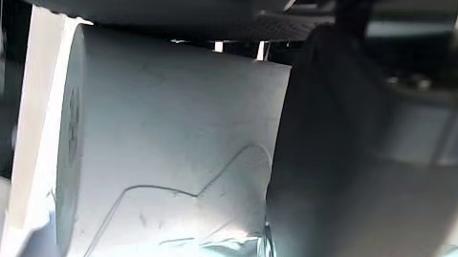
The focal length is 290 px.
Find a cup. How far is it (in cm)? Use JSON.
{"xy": [170, 151], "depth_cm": 7.1}
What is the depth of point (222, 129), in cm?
7.5
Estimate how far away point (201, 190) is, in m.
0.073
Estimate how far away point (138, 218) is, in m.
0.070
